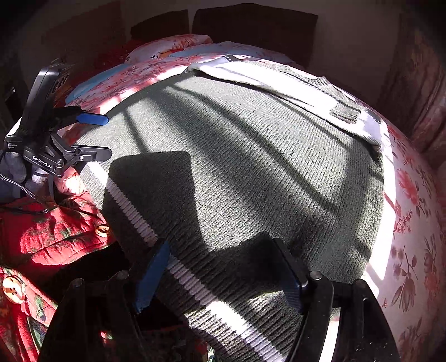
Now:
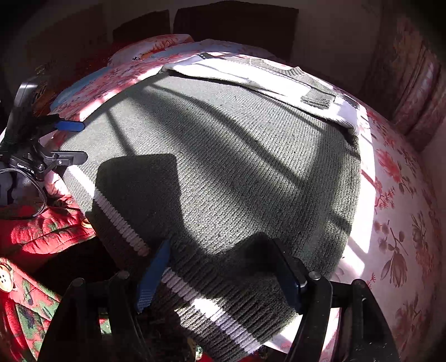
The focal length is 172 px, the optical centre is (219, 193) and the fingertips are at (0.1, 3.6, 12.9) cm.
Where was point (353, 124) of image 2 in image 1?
[379, 141]
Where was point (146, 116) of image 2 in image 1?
[164, 117]
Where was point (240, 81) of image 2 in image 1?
[270, 88]
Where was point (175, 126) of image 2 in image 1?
[194, 127]
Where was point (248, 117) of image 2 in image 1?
[281, 126]
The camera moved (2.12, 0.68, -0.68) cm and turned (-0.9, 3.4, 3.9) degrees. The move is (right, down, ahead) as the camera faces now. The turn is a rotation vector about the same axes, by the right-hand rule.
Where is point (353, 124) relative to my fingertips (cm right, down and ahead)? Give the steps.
Same point in image 1: (379, 141)
Lens distortion: too large to triangulate
Depth ~ 18.6 cm
Right of the camera ~ 20.4 cm
Down from the camera ~ -10.5 cm
Offset = (right, down, depth) - fingertips = (20.4, -10.5, 18.6) - (0.1, 3.6, 12.9) = (20.3, -14.1, 5.7) cm
Is that point where the fingertips would close? no
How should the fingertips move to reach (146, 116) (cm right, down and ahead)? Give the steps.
Same point in image 1: (164, 117)
Lens distortion: too large to triangulate
Depth ~ 21.0 cm
Right of the camera ~ -10.3 cm
Down from the camera ~ -10.9 cm
Offset = (right, down, depth) - fingertips = (-10.3, -10.9, 21.0) - (0.1, 3.6, 12.9) = (-10.4, -14.5, 8.1) cm
Is that point where the fingertips would close? no
